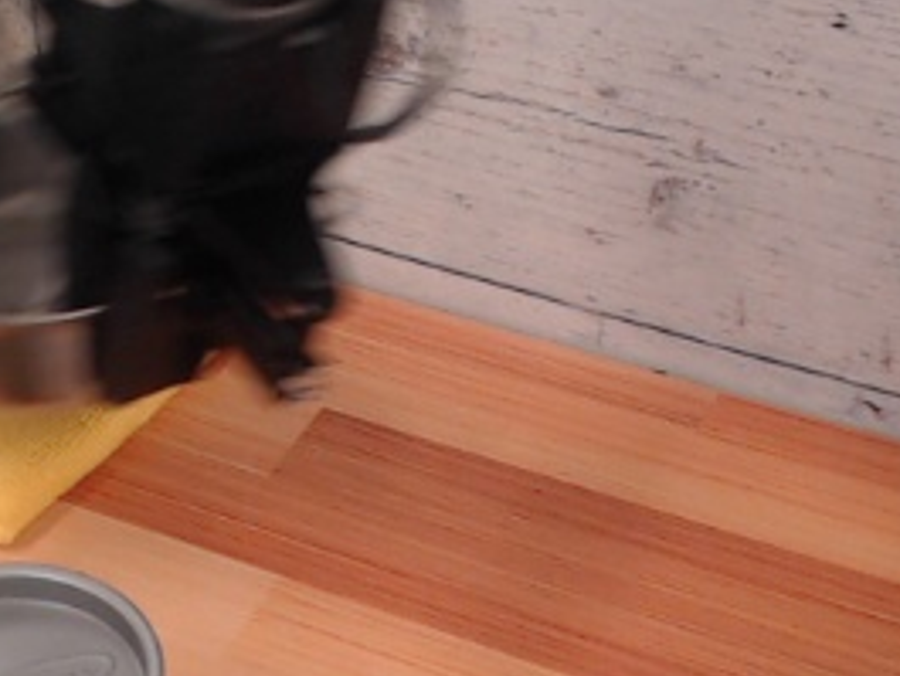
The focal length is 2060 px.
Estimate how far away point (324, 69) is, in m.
0.41
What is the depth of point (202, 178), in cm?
40.9
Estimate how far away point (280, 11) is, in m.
0.38
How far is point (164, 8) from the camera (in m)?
0.39
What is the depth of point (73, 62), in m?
0.42
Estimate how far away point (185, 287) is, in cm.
42.2
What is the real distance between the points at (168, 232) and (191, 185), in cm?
1.5
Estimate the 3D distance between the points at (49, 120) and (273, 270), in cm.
8.0
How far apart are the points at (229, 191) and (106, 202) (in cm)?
3.4
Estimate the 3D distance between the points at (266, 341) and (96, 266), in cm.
5.3
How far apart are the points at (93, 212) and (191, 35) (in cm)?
5.6
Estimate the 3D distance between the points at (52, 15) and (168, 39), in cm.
5.1
